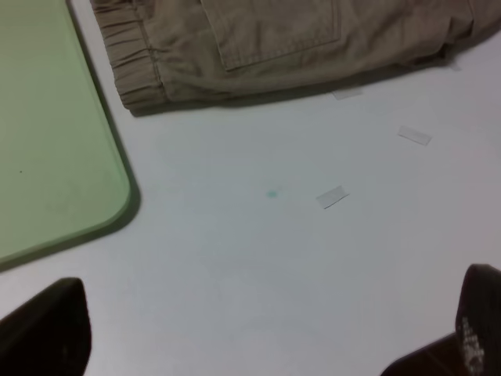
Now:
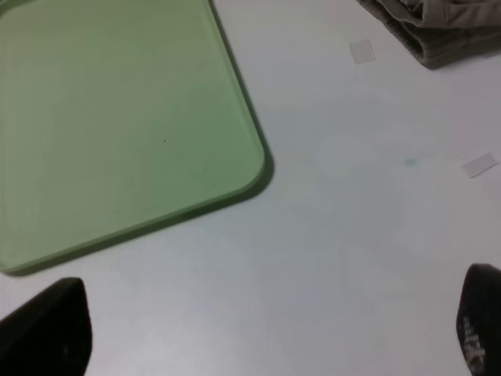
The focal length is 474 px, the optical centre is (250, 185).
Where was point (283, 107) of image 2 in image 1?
[152, 139]
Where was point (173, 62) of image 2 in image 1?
[34, 88]
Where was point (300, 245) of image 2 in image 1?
[165, 279]
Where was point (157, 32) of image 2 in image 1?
[17, 56]
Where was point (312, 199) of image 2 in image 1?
[179, 231]
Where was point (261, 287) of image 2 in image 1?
[124, 325]
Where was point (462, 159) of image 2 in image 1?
[317, 191]
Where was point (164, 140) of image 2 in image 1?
[20, 171]
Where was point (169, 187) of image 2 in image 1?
[24, 222]
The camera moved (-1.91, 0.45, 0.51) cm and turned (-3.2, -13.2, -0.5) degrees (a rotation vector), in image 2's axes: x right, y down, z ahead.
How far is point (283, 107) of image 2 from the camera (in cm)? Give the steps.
In image 1: (152, 139)
Lens distortion: small
Corrected for the turn = (152, 139) rotated by (3.2, 13.2, 0.5) degrees = (263, 113)
Shift in x = 263 - 283 = -20 px
Pixels from centre = 263 - 250 = 13 px
Depth = (focal length * move right - pixels from centre * move ahead) / shift = (474 * (-1.91) - 13 * 0.51) / (-20) = (-905.34 - 6.63) / (-20) = -911.97 / (-20) = 45.6 cm
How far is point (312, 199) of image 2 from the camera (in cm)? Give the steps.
In image 1: (179, 231)
Lens distortion: small
Corrected for the turn = (179, 231) rotated by (3.2, 13.2, 0.5) degrees = (289, 204)
Shift in x = 289 - 312 = -23 px
Pixels from centre = 289 - 250 = 39 px
Depth = (focal length * move right - pixels from centre * move ahead) / shift = (474 * (-1.91) - 39 * 0.51) / (-23) = (-905.34 - 19.89) / (-23) = -925.23 / (-23) = 40.2 cm
